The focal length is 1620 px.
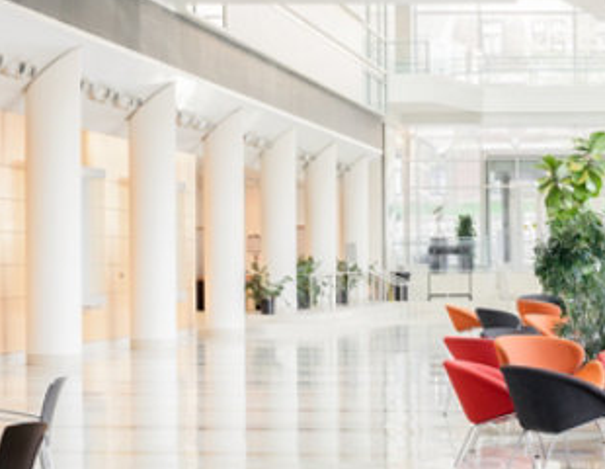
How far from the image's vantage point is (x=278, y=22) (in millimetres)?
28432

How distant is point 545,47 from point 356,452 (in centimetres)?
3433

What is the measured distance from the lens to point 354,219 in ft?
131

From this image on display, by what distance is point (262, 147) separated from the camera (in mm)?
31630

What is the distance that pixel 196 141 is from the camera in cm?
2850

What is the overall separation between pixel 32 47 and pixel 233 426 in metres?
7.21

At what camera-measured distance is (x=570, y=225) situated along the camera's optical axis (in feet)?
65.9

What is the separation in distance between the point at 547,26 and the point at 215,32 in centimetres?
2212

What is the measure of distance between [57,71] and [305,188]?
20338 millimetres

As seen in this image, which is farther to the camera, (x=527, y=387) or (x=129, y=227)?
(x=129, y=227)

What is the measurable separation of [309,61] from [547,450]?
2106cm

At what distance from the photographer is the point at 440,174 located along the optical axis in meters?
46.6

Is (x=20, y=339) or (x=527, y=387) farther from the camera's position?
(x=20, y=339)

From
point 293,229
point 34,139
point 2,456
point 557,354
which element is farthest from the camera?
point 293,229

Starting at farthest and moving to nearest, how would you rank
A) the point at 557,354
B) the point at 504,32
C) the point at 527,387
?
the point at 504,32 > the point at 557,354 > the point at 527,387

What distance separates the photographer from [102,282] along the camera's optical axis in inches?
945

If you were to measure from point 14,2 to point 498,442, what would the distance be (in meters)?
7.54

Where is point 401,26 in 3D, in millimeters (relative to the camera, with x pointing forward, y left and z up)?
(44384, -2701, 5695)

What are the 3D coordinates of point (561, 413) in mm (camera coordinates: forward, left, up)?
(9231, -1480, -1023)

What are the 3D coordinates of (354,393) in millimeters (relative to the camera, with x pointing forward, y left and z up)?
(15363, -491, -1508)

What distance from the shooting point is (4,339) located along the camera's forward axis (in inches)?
801

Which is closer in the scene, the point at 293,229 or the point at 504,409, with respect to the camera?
the point at 504,409

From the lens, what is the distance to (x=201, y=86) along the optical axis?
2361 centimetres
